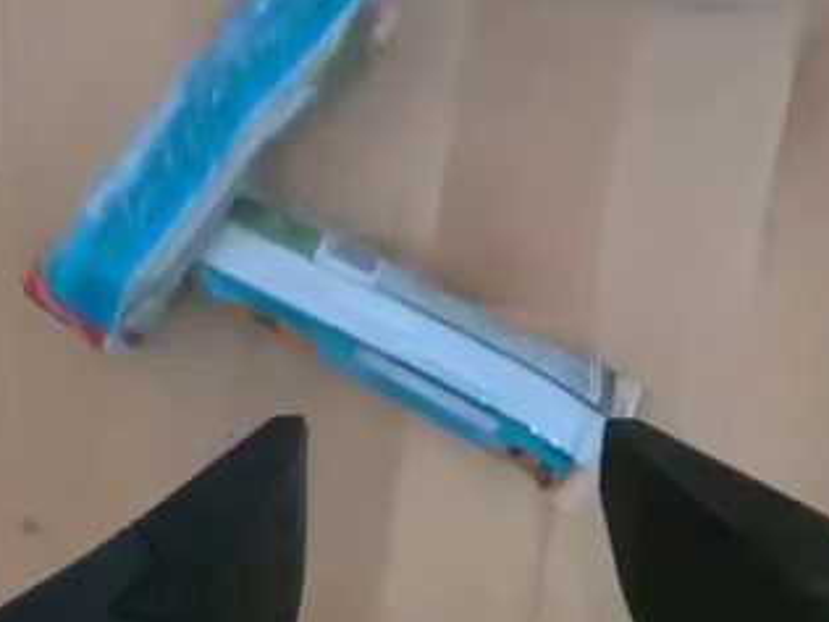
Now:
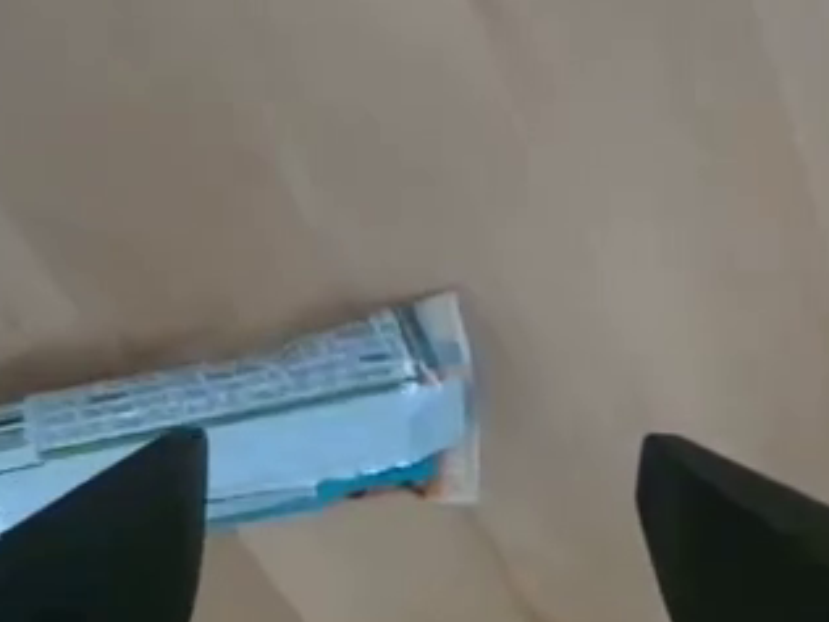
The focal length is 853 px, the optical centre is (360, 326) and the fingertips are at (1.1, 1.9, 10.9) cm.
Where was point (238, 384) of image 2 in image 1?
[503, 334]
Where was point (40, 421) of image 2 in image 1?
[386, 272]
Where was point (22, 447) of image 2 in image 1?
[369, 275]
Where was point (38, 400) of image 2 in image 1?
[388, 263]
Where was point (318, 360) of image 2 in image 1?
[551, 357]
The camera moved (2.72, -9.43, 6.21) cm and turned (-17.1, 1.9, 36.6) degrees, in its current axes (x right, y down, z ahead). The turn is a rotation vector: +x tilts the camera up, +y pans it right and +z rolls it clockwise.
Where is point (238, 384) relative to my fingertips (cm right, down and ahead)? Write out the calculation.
In image 1: (503, 334)
Lens distortion: small
With the camera's turn undone = (503, 334) rotated by (17.1, -1.9, -36.6) degrees = (376, 6)
Shift in y = 6 - 384 = -378 px
Pixels from centre = 6 - 326 = -320 px
Depth = (focal length × move down - pixels from centre × move ahead) / shift = (853 × (-9.43) - (-320) × 6.21) / (-378) = (-8043.79 - (-1987.2)) / (-378) = -6056.59 / (-378) = 16.0 cm
Right of the camera = (x - centre x) × depth / focal length = (238 - 360) × 16.0 / 853 = -2.3 cm
Down from the camera = (y - centre y) × depth / focal length = (384 - 326) × 16.0 / 853 = 1.1 cm
From the fingertips = (right, down, depth) - fingertips = (-2.3, 1.1, 16.0) - (1.1, 1.9, 10.9) = (-3.4, -0.8, 5.1) cm
Would closing now pinch that exact spot? no
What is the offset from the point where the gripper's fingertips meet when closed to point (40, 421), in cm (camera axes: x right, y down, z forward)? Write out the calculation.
In image 1: (386, 272)
Lens distortion: small
With the camera's turn undone = (386, 272) rotated by (17.1, -1.9, -36.6) degrees = (238, 25)
Shift in y = 25 - 421 = -396 px
Pixels from centre = 25 - 326 = -301 px
Depth = (focal length × move down - pixels from centre × move ahead) / shift = (853 × (-9.43) - (-301) × 6.21) / (-396) = (-8043.79 - (-1869.21)) / (-396) = -6174.58 / (-396) = 15.6 cm
Right of the camera = (x - centre x) × depth / focal length = (40 - 360) × 15.6 / 853 = -5.9 cm
Down from the camera = (y - centre y) × depth / focal length = (421 - 326) × 15.6 / 853 = 1.7 cm
From the fingertips = (right, down, depth) - fingertips = (-5.9, 1.7, 15.6) - (1.1, 1.9, 10.9) = (-7.0, -0.2, 4.7) cm
Would closing now pinch that exact spot? no
